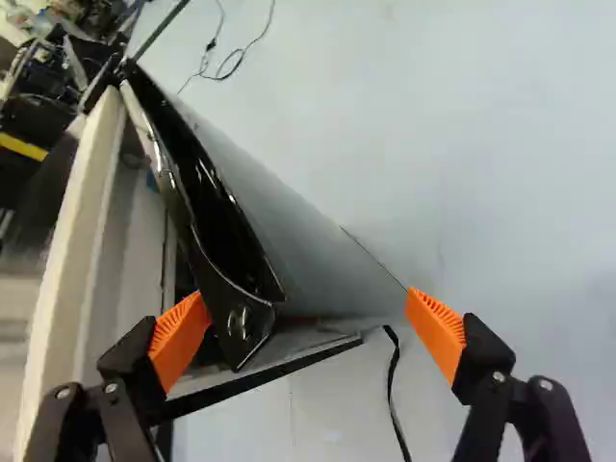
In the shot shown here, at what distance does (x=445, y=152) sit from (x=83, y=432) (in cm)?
101.5

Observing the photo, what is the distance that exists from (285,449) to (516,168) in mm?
1232

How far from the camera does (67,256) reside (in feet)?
0.696

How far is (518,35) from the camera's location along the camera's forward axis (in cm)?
81.4

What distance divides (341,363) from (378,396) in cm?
15.1

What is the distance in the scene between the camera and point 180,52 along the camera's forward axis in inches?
98.83

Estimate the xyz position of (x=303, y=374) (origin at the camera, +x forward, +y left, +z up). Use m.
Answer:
(0.857, 0.051, -0.501)

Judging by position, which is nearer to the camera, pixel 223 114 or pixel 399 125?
pixel 399 125

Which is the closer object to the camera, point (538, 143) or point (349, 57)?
point (538, 143)

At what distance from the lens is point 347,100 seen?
1133 mm

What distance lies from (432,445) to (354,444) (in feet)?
0.771

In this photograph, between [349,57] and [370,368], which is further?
[349,57]

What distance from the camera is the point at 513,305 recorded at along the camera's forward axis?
0.632 metres

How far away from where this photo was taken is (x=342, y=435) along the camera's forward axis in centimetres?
74.2

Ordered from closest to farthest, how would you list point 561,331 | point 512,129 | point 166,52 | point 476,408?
point 476,408, point 561,331, point 512,129, point 166,52

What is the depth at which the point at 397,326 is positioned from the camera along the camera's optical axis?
76.3cm

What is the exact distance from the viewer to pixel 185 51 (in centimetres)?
245.0

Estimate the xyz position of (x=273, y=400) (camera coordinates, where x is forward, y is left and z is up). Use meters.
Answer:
(0.882, 0.168, -0.618)

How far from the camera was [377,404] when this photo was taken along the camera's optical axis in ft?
2.364

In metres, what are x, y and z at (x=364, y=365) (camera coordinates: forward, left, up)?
(0.770, -0.158, -0.418)

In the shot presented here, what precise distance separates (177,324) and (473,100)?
3.663ft

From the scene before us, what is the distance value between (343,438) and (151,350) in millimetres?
875

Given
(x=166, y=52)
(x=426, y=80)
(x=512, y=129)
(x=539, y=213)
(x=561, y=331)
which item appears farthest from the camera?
(x=166, y=52)
